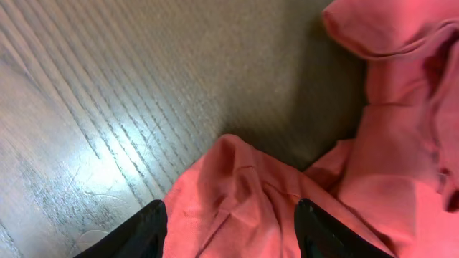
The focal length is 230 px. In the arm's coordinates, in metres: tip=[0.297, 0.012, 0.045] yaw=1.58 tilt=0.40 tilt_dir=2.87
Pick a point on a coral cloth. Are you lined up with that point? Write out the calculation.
Coral cloth: at (232, 199)
Spot straight below the gripper: (222, 185)
Error right in the image ~ 0.005 m
Error up in the image ~ -0.006 m
Image right, in the arm's axes = (cos(yaw), sin(yaw)) = (cos(1.58), sin(1.58)) = (-0.009, 1.000)
Image up, in the arm's axes = (-sin(yaw), cos(yaw)) = (-1.000, -0.009)
Move = error right * image right + error up * image up = 0.005 * (-0.009, 1.000) + (-0.006) * (-1.000, -0.009) = (0.006, 0.005) m
New position = tip + move = (0.297, 0.012) + (0.006, 0.005) = (0.303, 0.017) m
Distance to move = sqrt(0.006**2 + 0.005**2) = 0.008 m
Lined up (within 0.02 m)? 0.008 < 0.02, so yes
